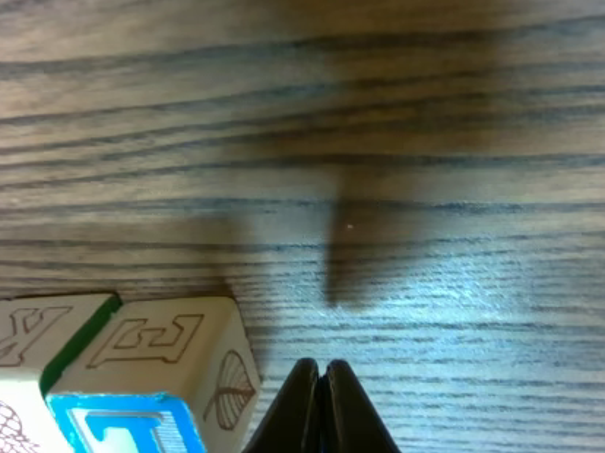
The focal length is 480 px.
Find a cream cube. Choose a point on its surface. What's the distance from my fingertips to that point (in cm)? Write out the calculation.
Where the fingertips would meet: at (319, 385), depth: about 9.5 cm
Cream cube: at (154, 395), depth: about 8.6 cm
Ahead = object depth - fingertip depth = 8.6 - 9.5 = -0.9 cm
Right of the fingertips: about -3.0 cm
Down from the fingertips: about -0.1 cm
Total distance = sqrt(ahead^2 + right^2 + down^2) = sqrt((-0.9)^2 + (-3.0)^2 + (-0.1)^2) = 3.1 cm
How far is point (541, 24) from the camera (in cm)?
7.7
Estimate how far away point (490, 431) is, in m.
0.118
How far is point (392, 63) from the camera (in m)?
0.084
